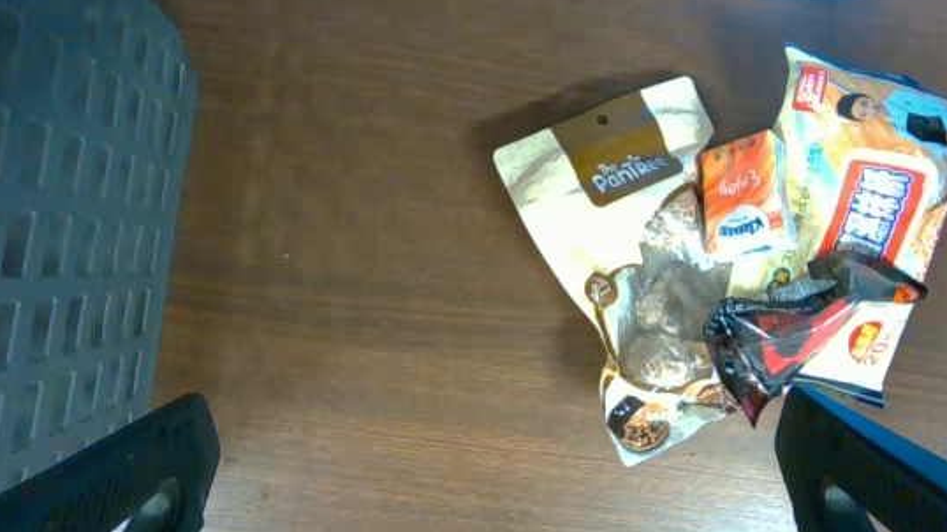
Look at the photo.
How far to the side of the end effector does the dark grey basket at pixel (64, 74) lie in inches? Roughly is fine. 8 in to the left.
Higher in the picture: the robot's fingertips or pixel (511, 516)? The robot's fingertips.
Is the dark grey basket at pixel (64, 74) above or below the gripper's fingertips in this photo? Above.
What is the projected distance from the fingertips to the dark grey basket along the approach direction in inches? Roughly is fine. About 7 in.
